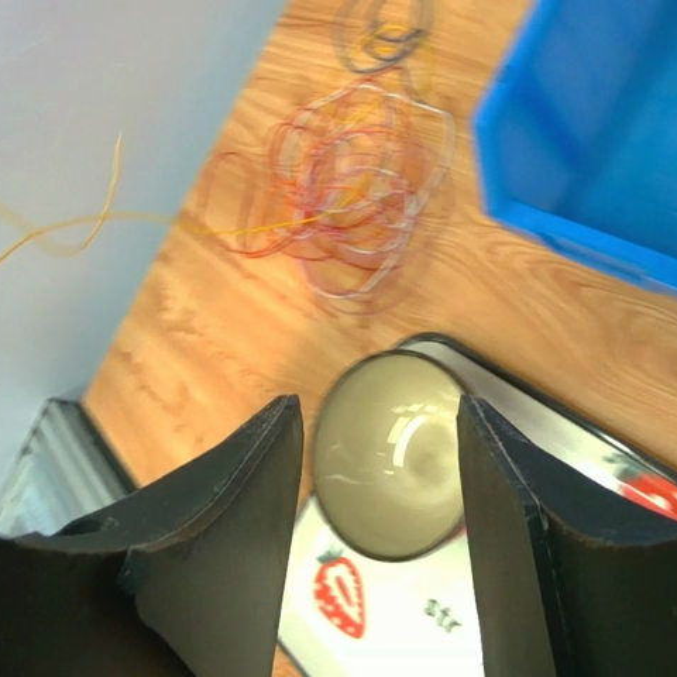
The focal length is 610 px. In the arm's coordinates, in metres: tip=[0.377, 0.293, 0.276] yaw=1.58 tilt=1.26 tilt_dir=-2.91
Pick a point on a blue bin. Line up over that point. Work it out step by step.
Blue bin: at (652, 92)
Going straight down, the gripper lands at: (633, 476)
Gap right in the picture ~ 0.044 m
Gap up in the picture ~ 0.244 m
Picture right, in the arm's axes = (cos(yaw), sin(yaw)) = (cos(1.58), sin(1.58)) = (-0.009, 1.000)
Picture up, in the arm's axes = (-sin(yaw), cos(yaw)) = (-1.000, -0.009)
Move = gap right * picture right + gap up * picture up = 0.044 * (-0.009, 1.000) + 0.244 * (-1.000, -0.009) = (-0.244, 0.042) m
Goal = tip + move = (0.377, 0.293) + (-0.244, 0.042) = (0.133, 0.335) m
Length of the move = sqrt((-0.244)**2 + 0.042**2) = 0.248 m
Lined up before moving (within 0.02 m)? 0.248 >= 0.02, so no
